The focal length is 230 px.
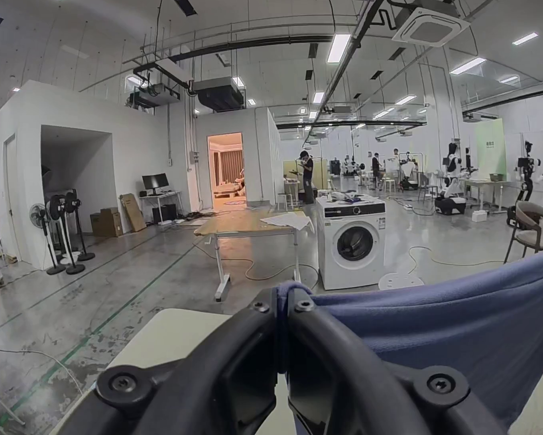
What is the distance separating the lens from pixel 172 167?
619.5 cm

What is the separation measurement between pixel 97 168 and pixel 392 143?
9342 millimetres

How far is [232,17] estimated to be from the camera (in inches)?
165.43

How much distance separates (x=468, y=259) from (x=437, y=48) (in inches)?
282.89

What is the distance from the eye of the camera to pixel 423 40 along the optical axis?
2.365 metres

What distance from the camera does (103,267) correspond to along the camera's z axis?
2.807 metres

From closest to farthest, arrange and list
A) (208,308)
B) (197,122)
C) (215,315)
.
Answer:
(215,315) < (208,308) < (197,122)

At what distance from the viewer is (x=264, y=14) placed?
4.206 meters

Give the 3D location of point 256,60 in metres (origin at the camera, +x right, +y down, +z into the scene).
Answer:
(-0.589, -5.620, 6.819)

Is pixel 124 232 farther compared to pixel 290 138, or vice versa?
pixel 290 138

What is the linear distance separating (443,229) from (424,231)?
0.424 metres

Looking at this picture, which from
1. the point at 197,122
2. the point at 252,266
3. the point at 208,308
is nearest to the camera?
the point at 208,308

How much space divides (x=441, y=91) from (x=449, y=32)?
164.21 inches

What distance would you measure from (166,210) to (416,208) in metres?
6.440

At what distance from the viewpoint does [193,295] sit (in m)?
2.214

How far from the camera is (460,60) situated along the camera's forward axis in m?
4.807

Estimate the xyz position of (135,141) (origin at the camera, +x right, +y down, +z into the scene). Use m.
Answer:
(-3.573, -1.890, 4.996)

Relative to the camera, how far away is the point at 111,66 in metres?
5.204

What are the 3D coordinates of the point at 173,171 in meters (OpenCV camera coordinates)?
(-2.928, -1.319, 6.215)

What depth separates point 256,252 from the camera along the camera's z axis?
3430 millimetres

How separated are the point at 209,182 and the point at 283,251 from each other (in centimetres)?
451.3

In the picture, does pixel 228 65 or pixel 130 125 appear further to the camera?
pixel 228 65

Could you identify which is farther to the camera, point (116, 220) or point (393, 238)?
point (116, 220)
